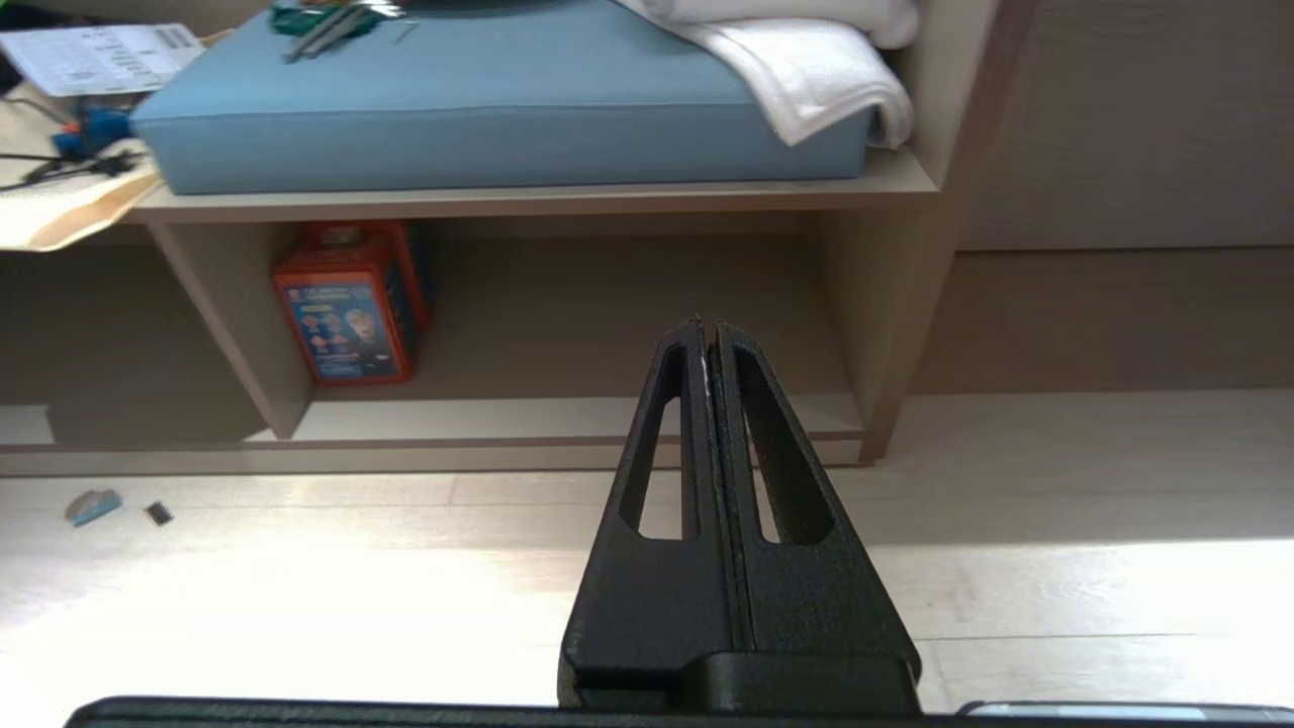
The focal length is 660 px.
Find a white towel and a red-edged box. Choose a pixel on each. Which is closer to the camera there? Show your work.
White towel: at (811, 67), depth ≈ 61.6 cm
Red-edged box: at (339, 281), depth ≈ 85.6 cm
Compare the depths: 61.6 < 85.6
Answer: white towel
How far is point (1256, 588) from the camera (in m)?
0.787
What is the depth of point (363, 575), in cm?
82.8
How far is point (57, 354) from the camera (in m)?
1.028
